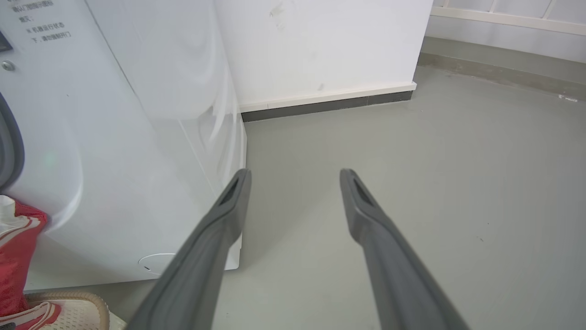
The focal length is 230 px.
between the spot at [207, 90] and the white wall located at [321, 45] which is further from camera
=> The white wall located at [321, 45] is further.
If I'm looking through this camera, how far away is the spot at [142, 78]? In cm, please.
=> About 21 centimetres from the camera.
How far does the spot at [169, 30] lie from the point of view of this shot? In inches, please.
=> Its depth is about 11 inches.
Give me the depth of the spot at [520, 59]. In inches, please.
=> About 40 inches from the camera.
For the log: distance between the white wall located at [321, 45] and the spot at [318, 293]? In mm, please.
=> Around 721 millimetres, point to point.
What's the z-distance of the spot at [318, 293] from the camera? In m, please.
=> Looks like 0.46 metres.
